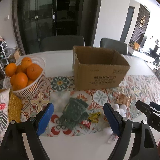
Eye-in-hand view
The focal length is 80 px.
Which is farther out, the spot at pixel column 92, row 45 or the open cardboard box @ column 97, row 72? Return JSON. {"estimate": "spot at pixel column 92, row 45"}
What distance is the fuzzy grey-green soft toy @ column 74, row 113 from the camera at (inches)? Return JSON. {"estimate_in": 9.7}
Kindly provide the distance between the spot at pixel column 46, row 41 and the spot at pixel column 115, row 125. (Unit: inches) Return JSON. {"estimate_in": 26.3}
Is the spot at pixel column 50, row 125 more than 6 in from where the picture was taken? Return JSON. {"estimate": true}
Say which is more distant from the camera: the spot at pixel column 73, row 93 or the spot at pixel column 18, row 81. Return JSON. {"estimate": "spot at pixel column 73, row 93"}
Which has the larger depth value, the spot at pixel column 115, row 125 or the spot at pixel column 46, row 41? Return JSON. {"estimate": "spot at pixel column 46, row 41"}
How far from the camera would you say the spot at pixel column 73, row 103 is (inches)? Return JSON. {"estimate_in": 10.7}
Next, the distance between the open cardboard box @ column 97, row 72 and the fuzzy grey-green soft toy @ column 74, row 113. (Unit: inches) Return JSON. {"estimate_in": 6.6}
